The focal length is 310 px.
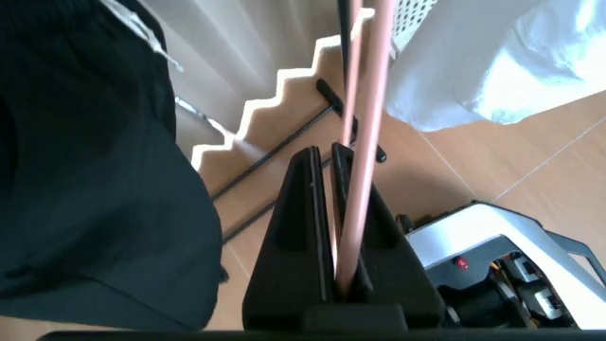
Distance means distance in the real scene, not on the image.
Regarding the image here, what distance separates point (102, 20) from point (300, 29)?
73.2 centimetres

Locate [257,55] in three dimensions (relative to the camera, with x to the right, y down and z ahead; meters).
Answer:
(-0.135, -0.368, 0.987)

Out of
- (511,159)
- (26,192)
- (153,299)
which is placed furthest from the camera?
(511,159)

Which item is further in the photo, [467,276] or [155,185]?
[467,276]

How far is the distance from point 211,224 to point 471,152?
3.291 feet

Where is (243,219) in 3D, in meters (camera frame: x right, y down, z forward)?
(-0.219, 0.189, 1.227)

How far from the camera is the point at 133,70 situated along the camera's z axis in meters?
0.366

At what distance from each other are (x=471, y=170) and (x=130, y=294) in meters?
1.119

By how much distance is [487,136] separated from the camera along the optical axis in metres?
1.124

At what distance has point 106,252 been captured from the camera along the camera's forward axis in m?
0.334

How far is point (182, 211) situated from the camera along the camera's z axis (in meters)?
0.435

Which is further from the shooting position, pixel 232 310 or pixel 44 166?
pixel 232 310

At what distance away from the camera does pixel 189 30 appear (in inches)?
29.36

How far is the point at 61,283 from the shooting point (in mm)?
297

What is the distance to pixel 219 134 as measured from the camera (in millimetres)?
1192

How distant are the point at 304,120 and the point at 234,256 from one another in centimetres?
60.0

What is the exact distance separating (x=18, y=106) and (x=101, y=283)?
190mm

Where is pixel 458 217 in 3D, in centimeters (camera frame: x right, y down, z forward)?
(44.0, 12.8, 85.6)

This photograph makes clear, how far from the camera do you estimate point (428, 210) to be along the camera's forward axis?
111.6 cm

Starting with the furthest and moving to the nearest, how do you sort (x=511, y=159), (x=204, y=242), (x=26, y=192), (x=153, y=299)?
(x=511, y=159) > (x=204, y=242) > (x=153, y=299) > (x=26, y=192)

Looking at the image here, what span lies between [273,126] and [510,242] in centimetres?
88.9

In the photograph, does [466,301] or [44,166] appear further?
[466,301]

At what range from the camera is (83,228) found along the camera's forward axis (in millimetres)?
304
